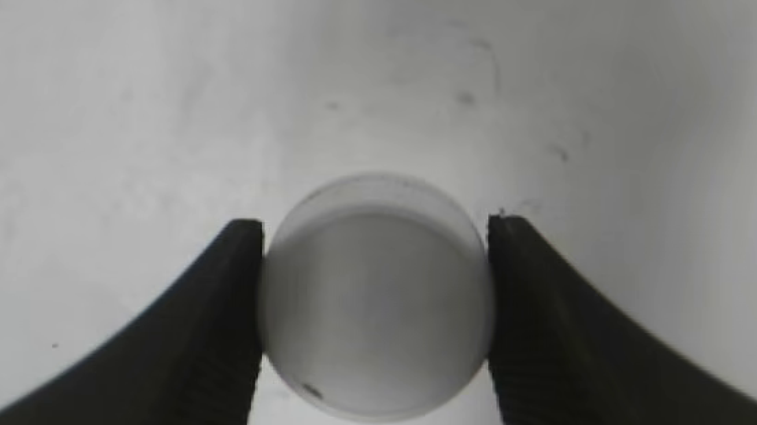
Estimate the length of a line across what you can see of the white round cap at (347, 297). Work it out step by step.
Real size ≈ 3.6 cm
Edge pixels: (259, 297), (491, 297)
Apparent size = 491 - 259 = 232 px
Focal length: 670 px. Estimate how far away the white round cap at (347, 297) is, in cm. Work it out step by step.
Distance from the camera = focal length · real size / apparent size = 670 · 3.6 / 232 = 10.4 cm
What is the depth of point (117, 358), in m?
0.077
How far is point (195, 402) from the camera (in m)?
0.078
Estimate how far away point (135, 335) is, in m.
0.082
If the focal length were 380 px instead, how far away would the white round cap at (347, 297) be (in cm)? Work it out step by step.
Distance from the camera = focal length · real size / apparent size = 380 · 3.6 / 232 = 5.9 cm
